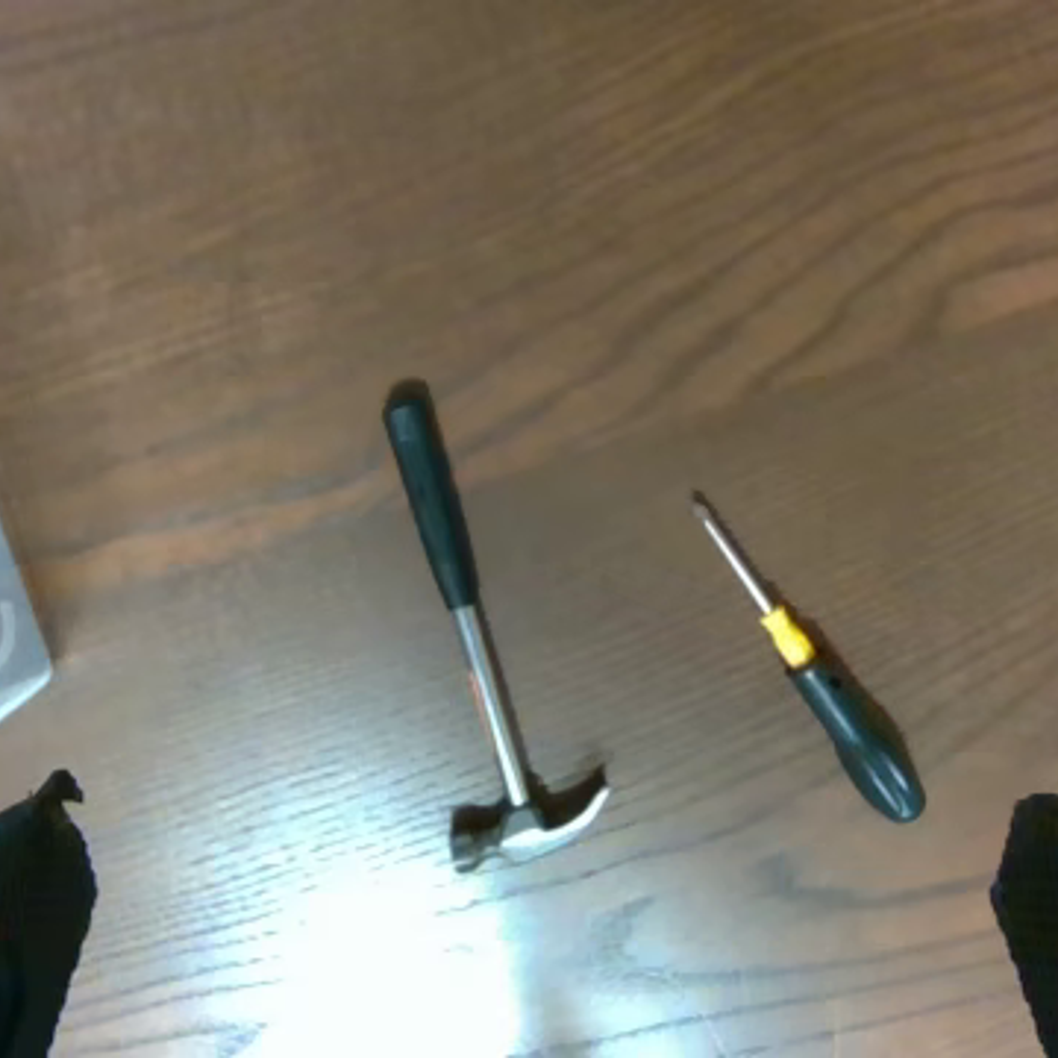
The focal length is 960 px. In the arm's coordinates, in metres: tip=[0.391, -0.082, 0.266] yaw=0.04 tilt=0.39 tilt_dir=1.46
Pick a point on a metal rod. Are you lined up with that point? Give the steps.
Metal rod: pixel (474, 636)
Going straight down, the gripper lands at: (494, 587)
Error right in the image: about -0.008 m
Error up in the image: about -0.019 m
Image right, in the arm's axes = (cos(yaw), sin(yaw)) = (cos(0.04), sin(0.04)) = (0.999, 0.040)
Image up, in the arm's axes = (-sin(yaw), cos(yaw)) = (-0.040, 0.999)
Move = error right * image right + error up * image up = -0.008 * (0.999, 0.040) + (-0.019) * (-0.040, 0.999) = (-0.007, -0.019) m
Goal = tip + move = (0.391, -0.082) + (-0.007, -0.019) = (0.384, -0.101) m
Length of the move = sqrt((-0.007)^2 + (-0.019)^2) = 0.02025 m
Lined up (within 0.02 m)? 0.02025 >= 0.02, so no
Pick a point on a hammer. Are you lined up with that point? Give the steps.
Hammer: pixel (521, 827)
Going straight down, the gripper lands at: (494, 587)
Error right in the image: about 0.011 m
Error up in the image: about -0.094 m
Image right, in the arm's axes = (cos(yaw), sin(yaw)) = (cos(0.04), sin(0.04)) = (0.999, 0.040)
Image up, in the arm's axes = (-sin(yaw), cos(yaw)) = (-0.040, 0.999)
Move = error right * image right + error up * image up = 0.011 * (0.999, 0.040) + (-0.094) * (-0.040, 0.999) = (0.015, -0.093) m
Goal = tip + move = (0.391, -0.082) + (0.015, -0.093) = (0.406, -0.175) m
Length of the move = sqrt(0.015^2 + (-0.093)^2) = 0.094 m
Lined up (within 0.02 m)? 0.094 >= 0.02, so no
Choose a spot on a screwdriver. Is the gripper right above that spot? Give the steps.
Screwdriver: pixel (874, 759)
Going straight down, the gripper lands at: (494, 587)
Error right in the image: about 0.148 m
Error up in the image: about -0.065 m
Image right, in the arm's axes = (cos(yaw), sin(yaw)) = (cos(0.04), sin(0.04)) = (0.999, 0.040)
Image up, in the arm's axes = (-sin(yaw), cos(yaw)) = (-0.040, 0.999)
Move = error right * image right + error up * image up = 0.148 * (0.999, 0.040) + (-0.065) * (-0.040, 0.999) = (0.150, -0.059) m
Goal = tip + move = (0.391, -0.082) + (0.150, -0.059) = (0.541, -0.141) m
Length of the move = sqrt(0.150^2 + (-0.059)^2) = 0.161 m
Lined up (within 0.02 m)? 0.161 >= 0.02, so no
